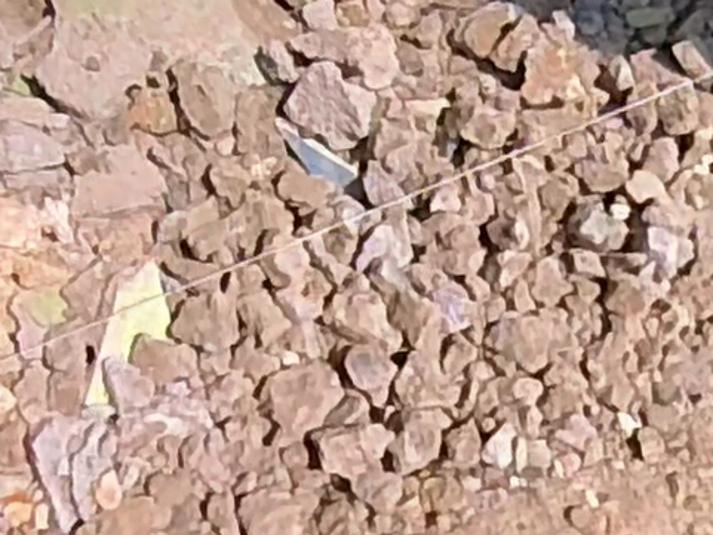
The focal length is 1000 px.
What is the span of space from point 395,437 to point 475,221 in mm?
146

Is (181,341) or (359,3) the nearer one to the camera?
(181,341)

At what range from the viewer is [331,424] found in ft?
2.018

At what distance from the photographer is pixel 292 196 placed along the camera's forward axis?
2.161ft

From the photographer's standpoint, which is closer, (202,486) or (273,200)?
(202,486)

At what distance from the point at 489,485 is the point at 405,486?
0.048 meters

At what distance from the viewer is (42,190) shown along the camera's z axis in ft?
2.140

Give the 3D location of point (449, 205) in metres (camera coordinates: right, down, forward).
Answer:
(0.059, -0.040, 0.635)

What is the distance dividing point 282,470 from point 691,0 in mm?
457

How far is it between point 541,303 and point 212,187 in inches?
8.81

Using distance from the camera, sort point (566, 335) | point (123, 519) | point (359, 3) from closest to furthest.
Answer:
point (123, 519) → point (566, 335) → point (359, 3)

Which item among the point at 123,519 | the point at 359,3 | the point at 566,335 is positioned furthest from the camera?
the point at 359,3

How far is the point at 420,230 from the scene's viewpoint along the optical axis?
2.105 feet

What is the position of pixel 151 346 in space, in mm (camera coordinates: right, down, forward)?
(-123, 47, 602)

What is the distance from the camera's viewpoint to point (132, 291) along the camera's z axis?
1.986 ft

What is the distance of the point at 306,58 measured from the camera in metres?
0.673

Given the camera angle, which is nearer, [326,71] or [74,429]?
[74,429]

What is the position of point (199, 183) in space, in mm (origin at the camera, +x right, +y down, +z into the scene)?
(-107, -58, 674)

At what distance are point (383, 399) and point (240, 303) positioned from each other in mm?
105

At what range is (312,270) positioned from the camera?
628 mm

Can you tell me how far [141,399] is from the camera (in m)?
0.593

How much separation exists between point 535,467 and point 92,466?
0.830ft

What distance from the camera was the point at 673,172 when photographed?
66.1 centimetres
